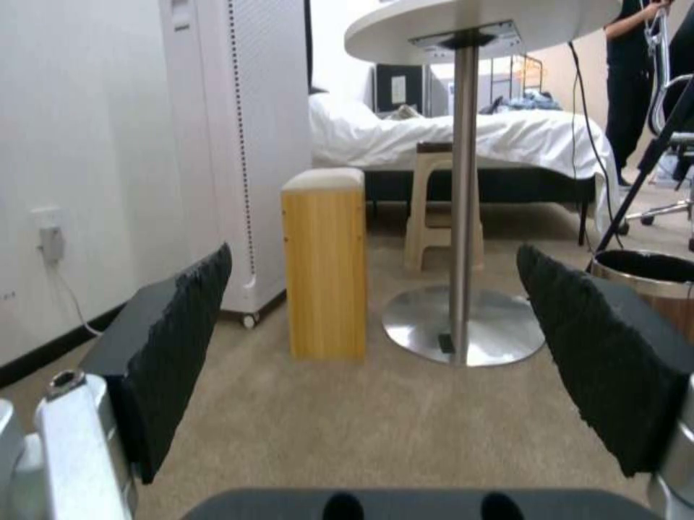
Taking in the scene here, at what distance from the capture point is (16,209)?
41.58 inches

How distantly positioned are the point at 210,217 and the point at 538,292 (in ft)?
4.087

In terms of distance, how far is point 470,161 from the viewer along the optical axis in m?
1.108

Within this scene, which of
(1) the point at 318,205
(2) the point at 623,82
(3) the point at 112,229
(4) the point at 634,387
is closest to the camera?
(4) the point at 634,387

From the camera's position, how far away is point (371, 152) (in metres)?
2.183

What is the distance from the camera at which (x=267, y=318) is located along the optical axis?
4.392 ft

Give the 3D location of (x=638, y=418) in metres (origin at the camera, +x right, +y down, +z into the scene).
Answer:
(0.064, 0.027, 0.077)

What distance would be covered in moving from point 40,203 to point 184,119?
0.491 metres

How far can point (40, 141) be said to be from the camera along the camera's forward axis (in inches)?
43.50

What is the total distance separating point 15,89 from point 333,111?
1.547 metres

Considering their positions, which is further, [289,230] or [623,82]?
[623,82]

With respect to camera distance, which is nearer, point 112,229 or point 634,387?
point 634,387

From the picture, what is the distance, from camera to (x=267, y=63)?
4.080 ft

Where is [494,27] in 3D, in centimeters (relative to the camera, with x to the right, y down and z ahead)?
(37.6, -44.3, 90.4)

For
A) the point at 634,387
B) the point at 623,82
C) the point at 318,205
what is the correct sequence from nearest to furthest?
the point at 634,387
the point at 318,205
the point at 623,82

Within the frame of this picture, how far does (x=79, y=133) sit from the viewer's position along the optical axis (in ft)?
3.990

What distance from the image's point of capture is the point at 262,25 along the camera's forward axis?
1206 mm

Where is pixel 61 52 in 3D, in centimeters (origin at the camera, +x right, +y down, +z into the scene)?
(-95.8, -50.7, 115.6)

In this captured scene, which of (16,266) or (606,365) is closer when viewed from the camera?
(606,365)

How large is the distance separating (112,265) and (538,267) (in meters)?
1.575

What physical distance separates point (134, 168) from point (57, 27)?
0.416 metres

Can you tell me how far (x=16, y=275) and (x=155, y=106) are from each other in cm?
72.1

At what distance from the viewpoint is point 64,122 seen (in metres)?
1.171
